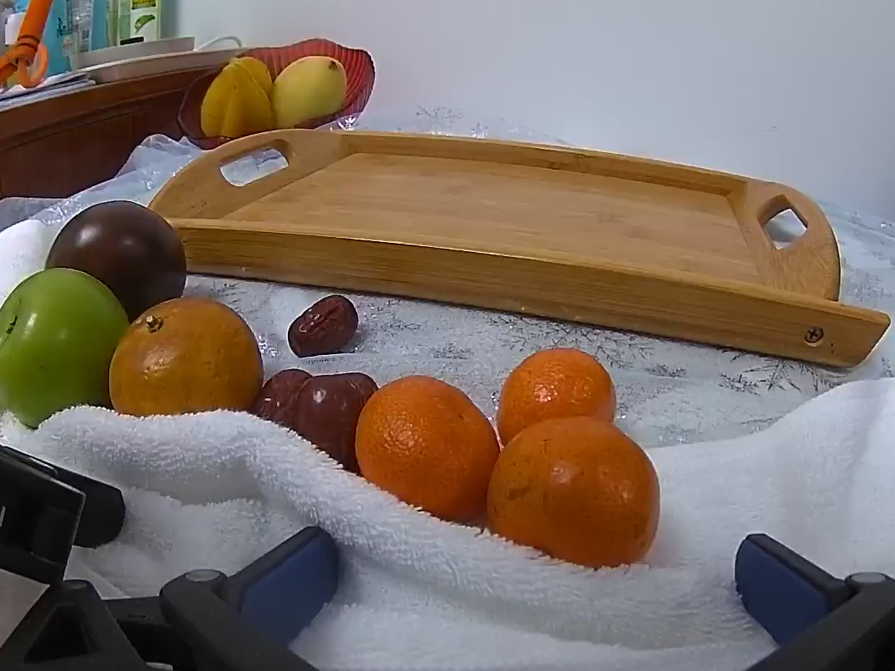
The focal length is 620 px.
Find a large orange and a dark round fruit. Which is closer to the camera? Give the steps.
Large orange: pixel (573, 490), depth ~ 13.4 cm
Dark round fruit: pixel (125, 245), depth ~ 20.3 cm
Compare the depths: 13.4 < 20.3
Closer: large orange
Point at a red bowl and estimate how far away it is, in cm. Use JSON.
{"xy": [190, 118], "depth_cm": 54.5}
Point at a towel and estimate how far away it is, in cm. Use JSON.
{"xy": [873, 475], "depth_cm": 17.3}
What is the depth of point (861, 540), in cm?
15.5
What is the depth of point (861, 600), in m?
0.079
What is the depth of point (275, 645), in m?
0.070
